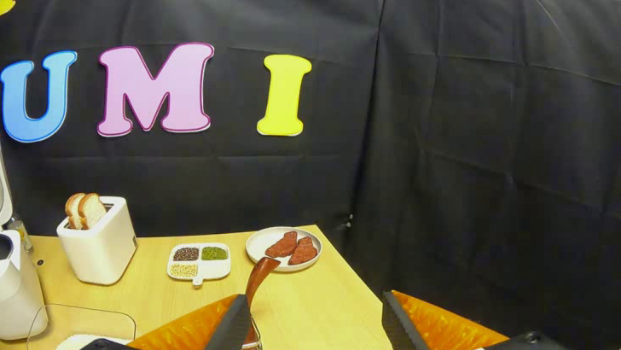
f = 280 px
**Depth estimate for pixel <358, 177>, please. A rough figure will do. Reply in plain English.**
The camera's distance to pixel <358, 177> comes out to 106 centimetres.

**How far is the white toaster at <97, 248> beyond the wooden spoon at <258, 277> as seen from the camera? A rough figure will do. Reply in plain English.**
Compared with the wooden spoon at <258, 277>, the white toaster at <97, 248> is farther from the lens by 6 centimetres.

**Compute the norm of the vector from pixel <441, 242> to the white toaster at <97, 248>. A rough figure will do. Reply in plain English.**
The straight-line distance between pixel <441, 242> and the white toaster at <97, 248> is 94 centimetres.

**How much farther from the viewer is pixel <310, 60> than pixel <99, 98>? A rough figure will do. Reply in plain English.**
The distance from the camera to pixel <310, 60> exceeds that to pixel <99, 98> by 24 centimetres.

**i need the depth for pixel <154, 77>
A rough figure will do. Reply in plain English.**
The camera is separated from pixel <154, 77> by 66 centimetres.

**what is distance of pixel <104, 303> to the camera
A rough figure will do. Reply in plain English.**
The camera is separated from pixel <104, 303> by 39 centimetres.

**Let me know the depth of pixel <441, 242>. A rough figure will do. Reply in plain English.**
From where the picture was taken, pixel <441, 242> is about 78 centimetres away.

